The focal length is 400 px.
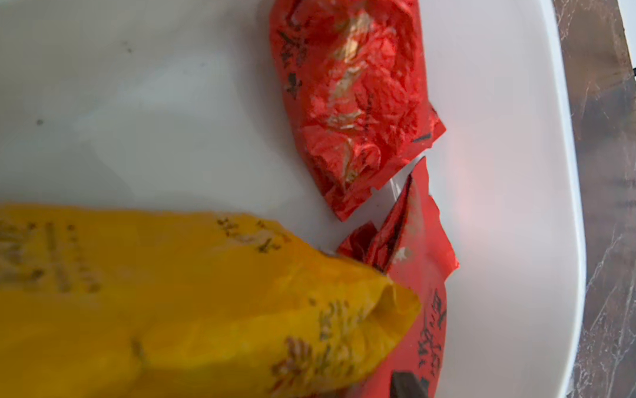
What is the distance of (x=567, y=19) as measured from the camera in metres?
0.25

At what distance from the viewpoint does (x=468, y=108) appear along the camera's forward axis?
13.5 centimetres

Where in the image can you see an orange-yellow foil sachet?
[53, 315]

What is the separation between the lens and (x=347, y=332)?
0.268ft

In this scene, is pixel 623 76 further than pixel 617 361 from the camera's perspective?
No

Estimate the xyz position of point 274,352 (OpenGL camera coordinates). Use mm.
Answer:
(-7, -24, -70)

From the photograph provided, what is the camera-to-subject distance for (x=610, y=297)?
0.36 meters

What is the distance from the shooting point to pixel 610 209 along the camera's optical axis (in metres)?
0.34

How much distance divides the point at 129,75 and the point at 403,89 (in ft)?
0.24

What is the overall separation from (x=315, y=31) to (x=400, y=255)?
0.220ft

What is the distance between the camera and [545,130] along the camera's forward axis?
4.87 inches

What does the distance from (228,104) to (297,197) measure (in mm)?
38

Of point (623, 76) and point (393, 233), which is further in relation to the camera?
point (623, 76)

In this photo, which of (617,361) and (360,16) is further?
(617,361)

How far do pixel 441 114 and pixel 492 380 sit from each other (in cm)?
9.6

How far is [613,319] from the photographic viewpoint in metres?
0.38

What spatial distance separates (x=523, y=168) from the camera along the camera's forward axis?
0.14 m

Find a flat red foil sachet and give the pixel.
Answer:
[419, 358]

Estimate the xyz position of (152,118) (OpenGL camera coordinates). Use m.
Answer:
(-0.044, 0.021, -0.107)
